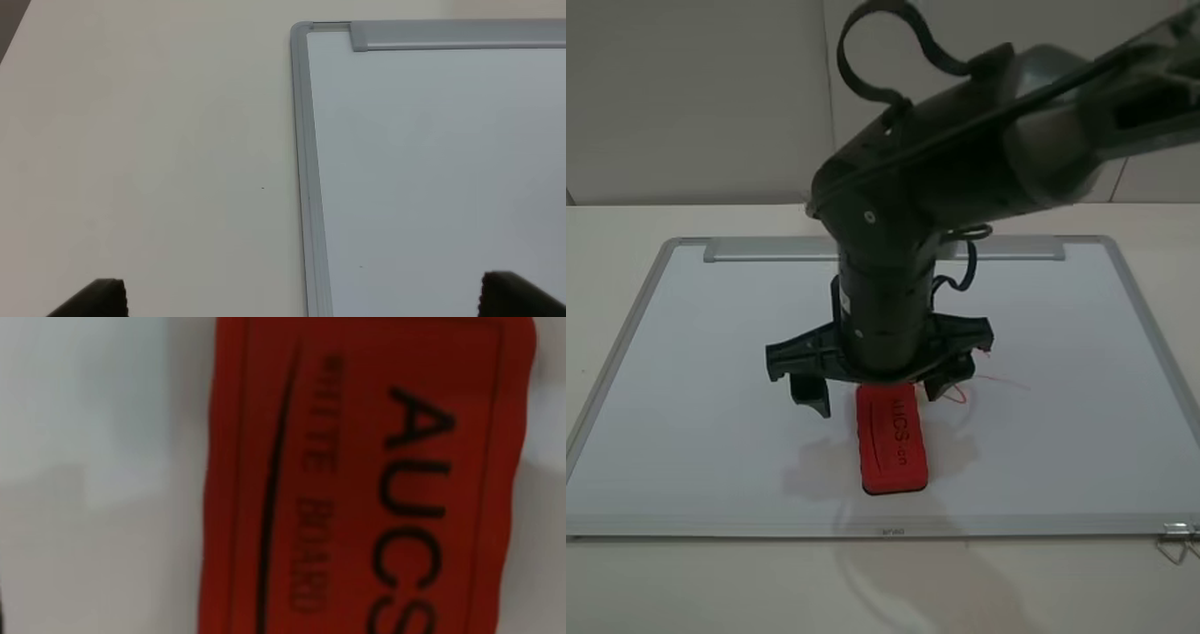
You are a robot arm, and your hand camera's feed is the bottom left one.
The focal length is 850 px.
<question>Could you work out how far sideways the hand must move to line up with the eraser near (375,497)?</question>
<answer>1.8 cm right.</answer>
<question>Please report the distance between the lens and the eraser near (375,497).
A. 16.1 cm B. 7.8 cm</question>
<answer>A</answer>
